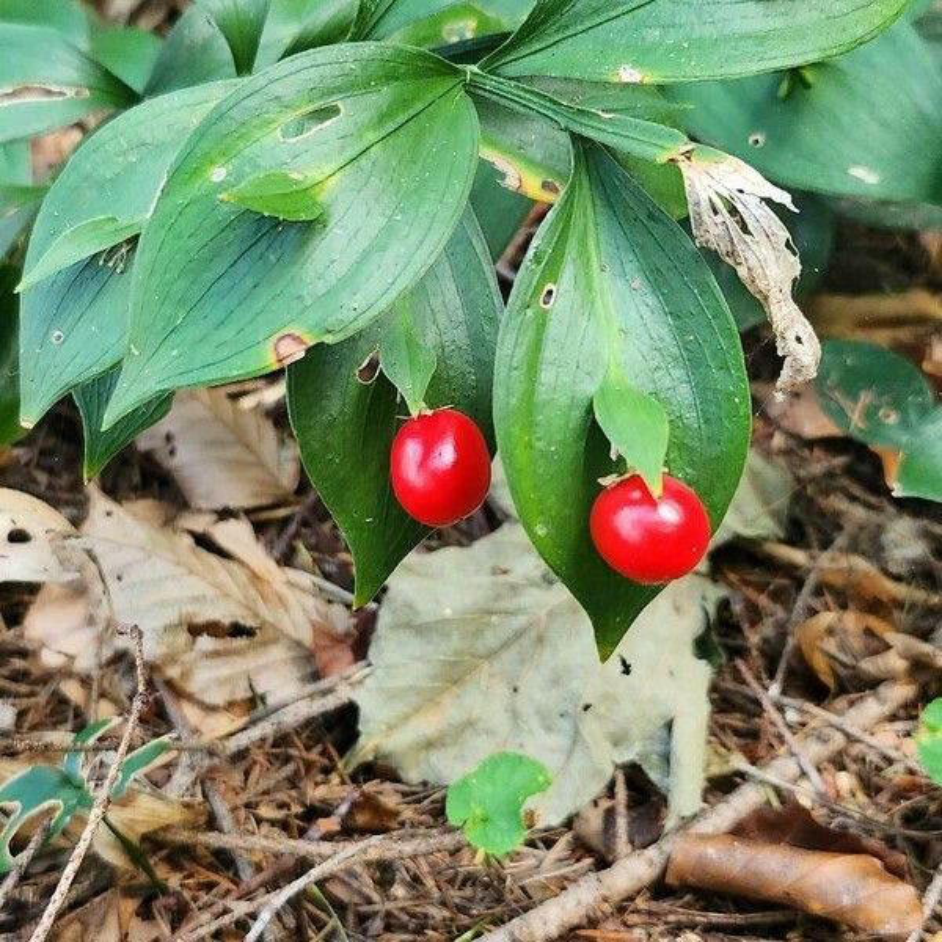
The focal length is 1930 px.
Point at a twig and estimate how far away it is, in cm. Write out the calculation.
Position in the image: (321, 872)
Endpoints: (173, 941), (452, 831)
Size in the image = √((452 − 173)² + (941 − 831)²) = 300 px
Actual size ≈ 3.9 cm
Depth = focal length × actual size / size in the image = 1930 × 3.9 / 300 = 25.1 cm
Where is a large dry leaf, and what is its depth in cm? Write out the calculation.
Position in the image: (531, 677)
Endpoints: (374, 646), (707, 708)
Size in the image = √((707 − 374)² + (708 − 646)²) = 339 px
Actual size ≈ 4.9 cm
Depth = focal length × actual size / size in the image = 1930 × 4.9 / 339 = 27.9 cm
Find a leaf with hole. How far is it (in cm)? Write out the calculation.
Position in the image: (594, 330)
Endpoints: (603, 650), (622, 170)
Size in the image = √((622 − 603)² + (650 − 170)²) = 480 px
Actual size ≈ 5.6 cm
Depth = focal length × actual size / size in the image = 1930 × 5.6 / 480 = 22.5 cm
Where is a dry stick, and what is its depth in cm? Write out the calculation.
Position in the image: (803, 613)
Endpoints: (770, 696), (845, 528)
Size in the image = √((845 − 770)² + (696 − 528)²) = 184 px
Actual size ≈ 2.8 cm
Depth = focal length × actual size / size in the image = 1930 × 2.8 / 184 = 29.4 cm
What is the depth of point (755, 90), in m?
0.272
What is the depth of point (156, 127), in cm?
24.0
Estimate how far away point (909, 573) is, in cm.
29.4
